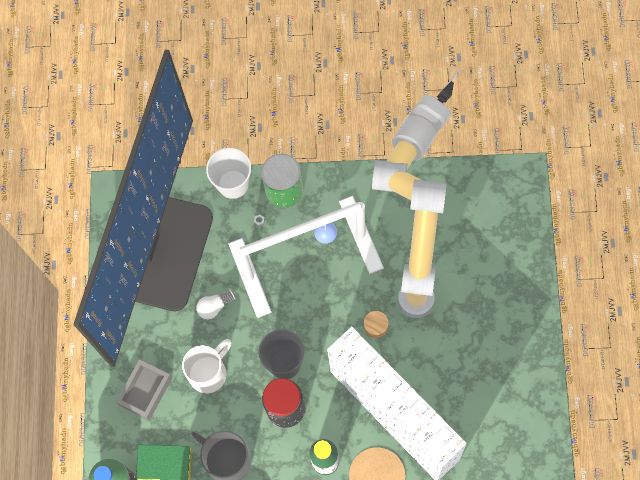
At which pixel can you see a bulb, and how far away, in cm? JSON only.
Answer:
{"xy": [213, 304], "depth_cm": 249.2}

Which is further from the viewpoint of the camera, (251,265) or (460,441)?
(251,265)

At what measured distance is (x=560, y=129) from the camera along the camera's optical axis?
3.567m

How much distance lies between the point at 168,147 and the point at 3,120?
1.360m

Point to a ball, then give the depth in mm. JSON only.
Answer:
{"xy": [326, 233], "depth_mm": 2442}

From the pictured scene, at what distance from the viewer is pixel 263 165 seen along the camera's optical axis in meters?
2.501

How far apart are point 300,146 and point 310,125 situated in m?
0.067

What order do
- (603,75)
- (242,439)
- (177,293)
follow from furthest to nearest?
(603,75)
(177,293)
(242,439)

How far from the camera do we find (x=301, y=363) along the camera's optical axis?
2.421 m

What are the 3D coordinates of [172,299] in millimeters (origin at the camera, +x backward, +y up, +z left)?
(-2529, -114, 284)

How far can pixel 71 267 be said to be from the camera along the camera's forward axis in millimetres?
3504

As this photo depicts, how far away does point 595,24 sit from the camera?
3.659 meters

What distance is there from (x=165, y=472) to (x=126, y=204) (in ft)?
1.694

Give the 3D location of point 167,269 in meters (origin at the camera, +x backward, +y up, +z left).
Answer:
(-2.548, -0.057, 0.295)

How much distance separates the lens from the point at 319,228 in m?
2.446

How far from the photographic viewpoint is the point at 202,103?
11.923 ft

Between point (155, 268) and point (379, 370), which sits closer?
point (379, 370)

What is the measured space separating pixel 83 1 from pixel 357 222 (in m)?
1.614

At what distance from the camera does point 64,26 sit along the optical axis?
12.218ft
